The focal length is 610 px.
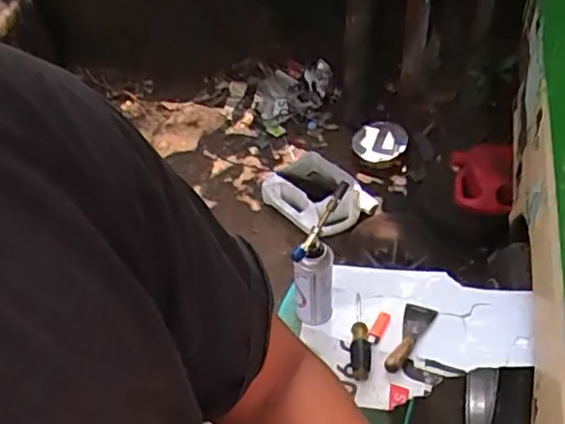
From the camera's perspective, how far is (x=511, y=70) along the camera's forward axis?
1.715m

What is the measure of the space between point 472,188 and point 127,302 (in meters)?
1.481

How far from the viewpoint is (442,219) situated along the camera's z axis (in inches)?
65.52

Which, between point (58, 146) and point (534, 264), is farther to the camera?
point (534, 264)

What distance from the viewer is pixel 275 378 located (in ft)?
1.340

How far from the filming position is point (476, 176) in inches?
61.92

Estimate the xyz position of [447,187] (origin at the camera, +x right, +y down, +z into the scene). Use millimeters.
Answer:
(468, -70, 1722)

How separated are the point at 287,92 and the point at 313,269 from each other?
51.23 inches

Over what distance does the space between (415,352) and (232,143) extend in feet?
4.023

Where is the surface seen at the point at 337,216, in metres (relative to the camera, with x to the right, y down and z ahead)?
(0.154, 0.012, 1.714)

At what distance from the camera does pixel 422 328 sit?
106.3 cm

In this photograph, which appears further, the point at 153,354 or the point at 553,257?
the point at 553,257

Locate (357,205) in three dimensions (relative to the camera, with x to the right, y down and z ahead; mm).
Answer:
(212, -18, 1715)

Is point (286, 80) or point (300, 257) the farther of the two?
point (286, 80)

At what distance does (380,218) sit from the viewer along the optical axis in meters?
1.680

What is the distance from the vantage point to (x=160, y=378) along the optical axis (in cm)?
24.7

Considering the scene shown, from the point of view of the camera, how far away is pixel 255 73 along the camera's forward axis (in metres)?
2.196

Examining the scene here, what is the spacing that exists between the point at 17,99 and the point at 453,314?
954mm

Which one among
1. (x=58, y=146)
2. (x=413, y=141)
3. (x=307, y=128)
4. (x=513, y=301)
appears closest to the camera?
(x=58, y=146)

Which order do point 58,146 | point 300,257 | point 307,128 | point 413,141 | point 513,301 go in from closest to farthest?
1. point 58,146
2. point 300,257
3. point 513,301
4. point 413,141
5. point 307,128

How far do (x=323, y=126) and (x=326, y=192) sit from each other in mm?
373

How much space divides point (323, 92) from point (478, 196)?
80.9cm

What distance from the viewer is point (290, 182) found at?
1842 mm
